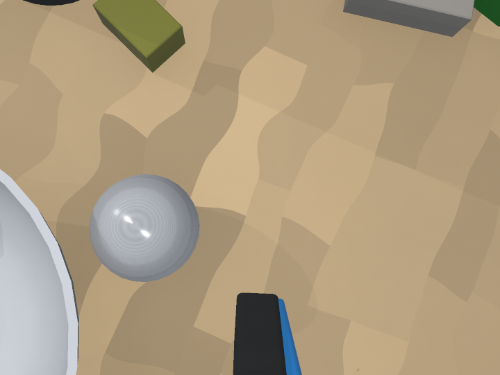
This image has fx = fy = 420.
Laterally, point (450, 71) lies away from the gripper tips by 0.137m right.
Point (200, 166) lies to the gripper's right.
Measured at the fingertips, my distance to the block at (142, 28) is 0.132m.
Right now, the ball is 0.053m from the gripper tips.
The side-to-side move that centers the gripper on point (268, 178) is 0.045m right.
